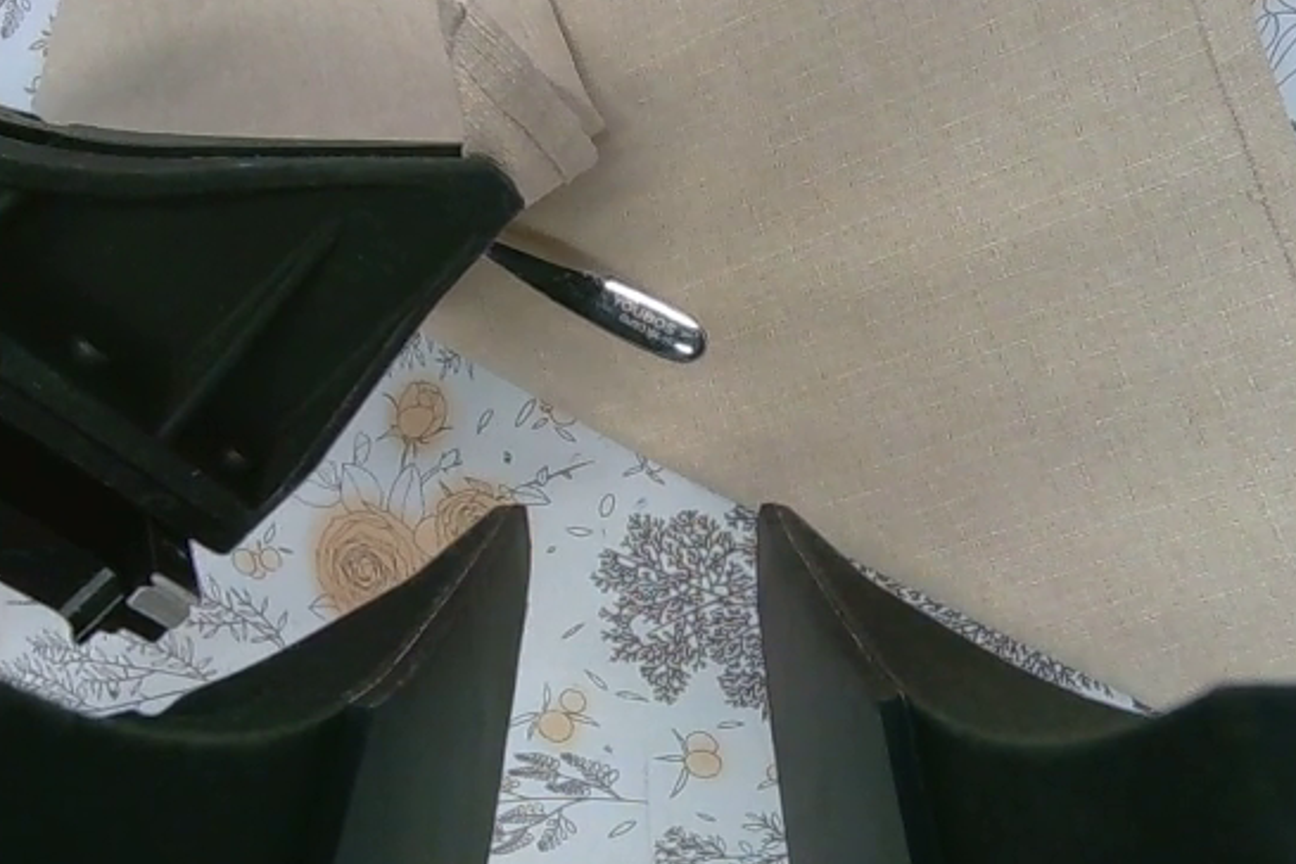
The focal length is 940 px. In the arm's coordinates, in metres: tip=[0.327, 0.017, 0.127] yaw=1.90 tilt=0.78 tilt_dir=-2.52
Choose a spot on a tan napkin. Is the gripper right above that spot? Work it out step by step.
Tan napkin: pixel (945, 145)
Going straight down, the gripper lands at: (761, 421)
Error right in the image: about 0.046 m
Error up in the image: about 0.072 m
Image right, in the arm's axes = (cos(yaw), sin(yaw)) = (cos(1.90), sin(1.90)) = (-0.323, 0.946)
Image up, in the arm's axes = (-sin(yaw), cos(yaw)) = (-0.946, -0.323)
Move = error right * image right + error up * image up = 0.046 * (-0.323, 0.946) + 0.072 * (-0.946, -0.323) = (-0.083, 0.020) m
Goal = tip + move = (0.327, 0.017) + (-0.083, 0.020) = (0.244, 0.037) m
Distance to move = sqrt((-0.083)^2 + 0.020^2) = 0.085 m
Lined up (within 0.02 m)? 0.085 >= 0.02, so no
